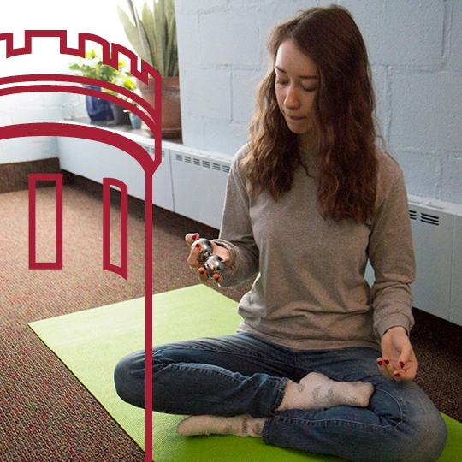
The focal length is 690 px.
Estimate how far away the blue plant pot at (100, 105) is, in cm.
373.6
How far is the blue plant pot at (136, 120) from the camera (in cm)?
341.0
